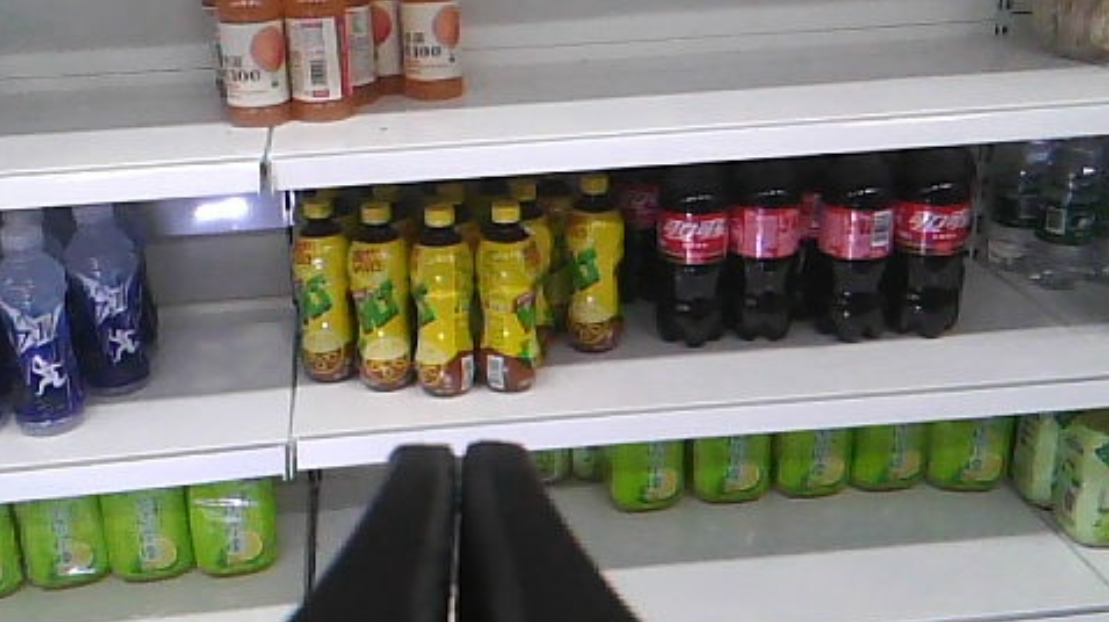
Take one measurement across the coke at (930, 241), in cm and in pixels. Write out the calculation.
Real size ≈ 7.5 cm
Endpoints: (896, 238), (965, 245)
Size in pixels = √((965 - 896)² + (245 - 238)²) = 69 px
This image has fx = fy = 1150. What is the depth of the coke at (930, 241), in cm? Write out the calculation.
Depth = focal length · real size / size in pixels = 1150 · 7.5 / 69 = 125.0 cm
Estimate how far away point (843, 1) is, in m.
1.41
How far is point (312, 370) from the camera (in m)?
1.27
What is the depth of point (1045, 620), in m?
1.25
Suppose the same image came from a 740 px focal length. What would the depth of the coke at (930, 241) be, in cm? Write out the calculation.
Depth = focal length · real size / size in pixels = 740 · 7.5 / 69 = 80.4 cm
